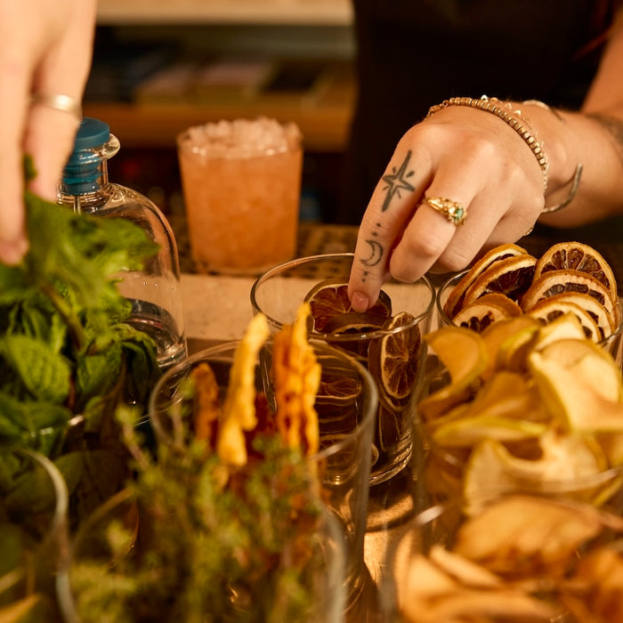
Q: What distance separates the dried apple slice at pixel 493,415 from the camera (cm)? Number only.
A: 43.8
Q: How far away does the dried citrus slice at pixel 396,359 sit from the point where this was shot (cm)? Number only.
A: 51.7
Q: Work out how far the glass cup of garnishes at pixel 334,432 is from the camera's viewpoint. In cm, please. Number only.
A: 50.4
